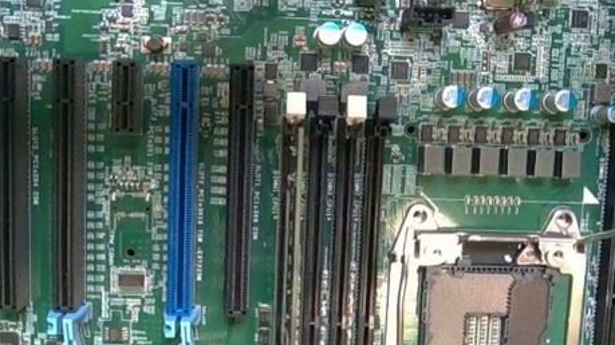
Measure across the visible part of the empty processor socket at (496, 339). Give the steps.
Real size ≈ 4.9 cm
Opposite edges: (421, 337), (543, 341)
Size in the image = √((543 − 421)² + (341 − 337)²) = 122 px
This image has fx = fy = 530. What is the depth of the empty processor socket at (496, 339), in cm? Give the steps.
Depth = focal length × real size ÷ size in the image = 530 × 4.9 ÷ 122 = 21.3 cm
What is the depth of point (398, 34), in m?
0.196
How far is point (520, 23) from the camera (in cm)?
18.6
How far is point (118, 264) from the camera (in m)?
0.199
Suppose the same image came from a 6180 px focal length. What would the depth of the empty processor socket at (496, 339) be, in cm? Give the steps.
Depth = focal length × real size ÷ size in the image = 6180 × 4.9 ÷ 122 = 248.2 cm
